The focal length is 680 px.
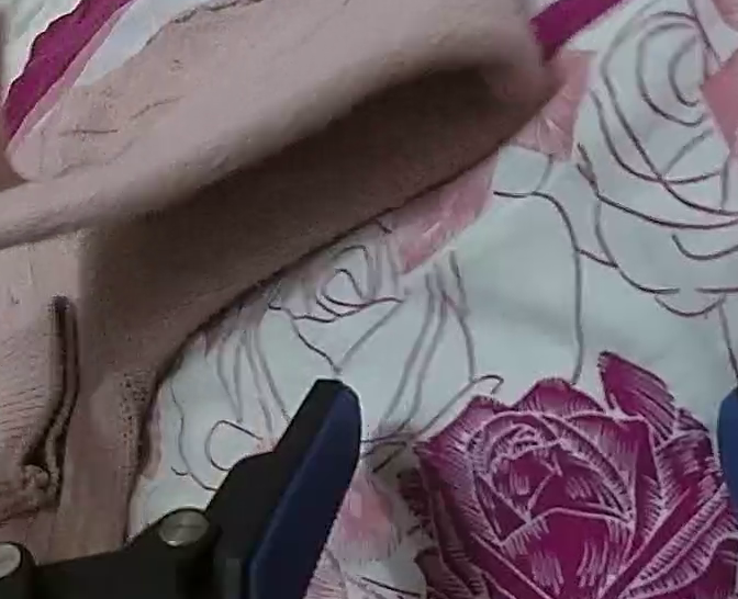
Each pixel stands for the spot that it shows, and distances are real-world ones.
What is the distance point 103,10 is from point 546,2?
1.237 feet

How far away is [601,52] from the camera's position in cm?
12.8

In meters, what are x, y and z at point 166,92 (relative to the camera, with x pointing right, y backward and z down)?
(-0.083, -0.250, -0.078)

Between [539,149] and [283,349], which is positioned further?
[283,349]

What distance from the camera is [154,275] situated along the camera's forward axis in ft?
0.64

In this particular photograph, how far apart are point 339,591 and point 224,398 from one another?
6.2cm

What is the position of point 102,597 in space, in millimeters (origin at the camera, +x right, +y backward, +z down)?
(-36, -77, 39)

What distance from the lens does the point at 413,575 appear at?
12.3 cm

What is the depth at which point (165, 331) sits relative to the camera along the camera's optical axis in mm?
191

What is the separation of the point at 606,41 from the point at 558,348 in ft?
0.22

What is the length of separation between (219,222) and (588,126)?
0.10 meters

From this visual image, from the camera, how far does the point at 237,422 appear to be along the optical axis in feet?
0.55

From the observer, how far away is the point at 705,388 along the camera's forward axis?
0.10m

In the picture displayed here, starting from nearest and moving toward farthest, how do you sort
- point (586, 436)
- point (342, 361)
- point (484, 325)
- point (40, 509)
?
1. point (586, 436)
2. point (484, 325)
3. point (342, 361)
4. point (40, 509)

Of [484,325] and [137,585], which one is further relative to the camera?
[484,325]

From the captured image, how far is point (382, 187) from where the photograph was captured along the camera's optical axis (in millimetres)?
155

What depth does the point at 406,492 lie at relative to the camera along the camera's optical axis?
0.13 metres

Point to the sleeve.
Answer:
(300, 86)
